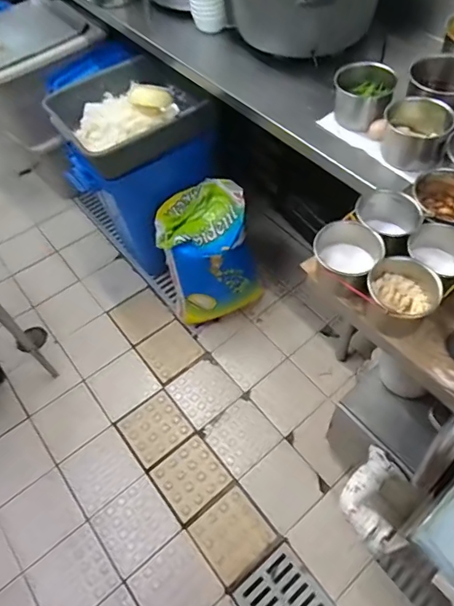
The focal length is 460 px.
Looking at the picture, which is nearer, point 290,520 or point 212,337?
point 290,520

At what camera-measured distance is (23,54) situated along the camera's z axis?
1688 millimetres

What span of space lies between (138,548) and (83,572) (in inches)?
6.16

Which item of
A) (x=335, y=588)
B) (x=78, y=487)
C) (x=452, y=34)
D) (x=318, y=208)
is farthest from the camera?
(x=318, y=208)

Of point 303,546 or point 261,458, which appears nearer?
point 303,546

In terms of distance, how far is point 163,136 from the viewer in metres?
1.344

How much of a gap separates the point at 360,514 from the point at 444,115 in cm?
90.6

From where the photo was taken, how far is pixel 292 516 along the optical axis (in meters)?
1.377

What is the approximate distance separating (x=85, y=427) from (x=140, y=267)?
2.223 ft

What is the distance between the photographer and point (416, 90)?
97.8cm

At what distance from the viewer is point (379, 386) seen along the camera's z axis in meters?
1.187

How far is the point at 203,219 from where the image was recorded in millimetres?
1478

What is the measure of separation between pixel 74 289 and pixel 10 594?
3.442 ft

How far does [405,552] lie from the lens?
0.876m

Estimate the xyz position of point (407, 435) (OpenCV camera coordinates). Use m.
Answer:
(0.460, 0.337, 1.164)

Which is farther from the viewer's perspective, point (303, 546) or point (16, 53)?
point (16, 53)

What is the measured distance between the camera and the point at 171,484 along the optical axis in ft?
4.795

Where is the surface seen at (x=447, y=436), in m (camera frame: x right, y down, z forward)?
(0.378, 0.228, 0.779)

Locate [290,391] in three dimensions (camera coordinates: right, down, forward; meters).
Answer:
(0.221, 0.304, 1.594)

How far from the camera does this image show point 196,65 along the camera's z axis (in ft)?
4.164

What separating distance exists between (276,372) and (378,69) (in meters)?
1.025

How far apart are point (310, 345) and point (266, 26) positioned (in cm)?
104.0

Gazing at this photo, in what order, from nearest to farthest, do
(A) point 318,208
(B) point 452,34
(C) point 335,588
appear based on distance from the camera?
(B) point 452,34 → (C) point 335,588 → (A) point 318,208
